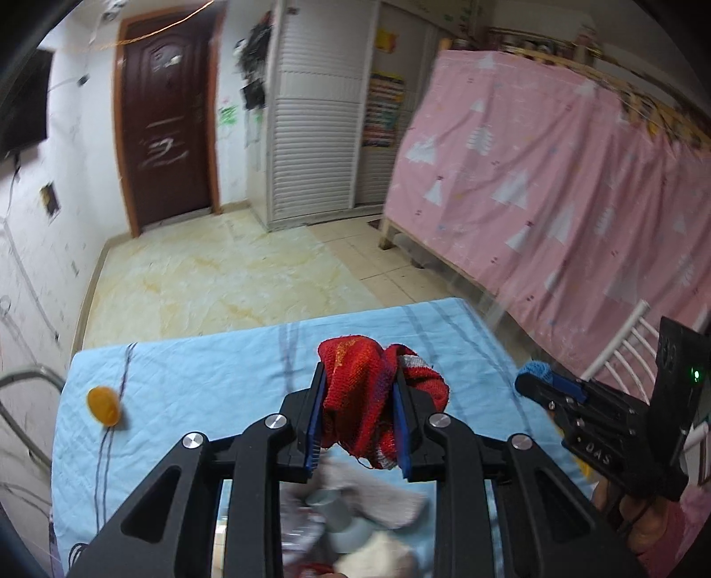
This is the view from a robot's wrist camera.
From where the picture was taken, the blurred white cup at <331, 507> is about 0.145 meters away.
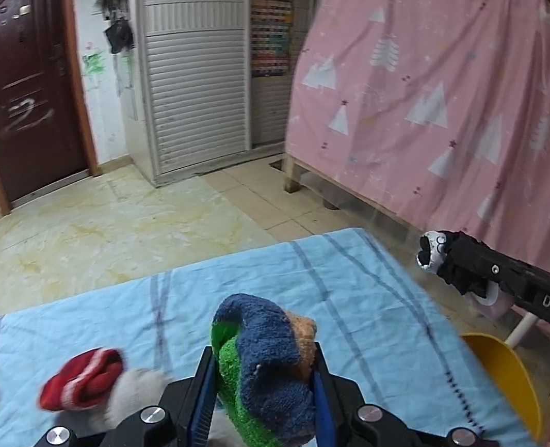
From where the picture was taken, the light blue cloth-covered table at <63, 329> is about 0.254 meters away.
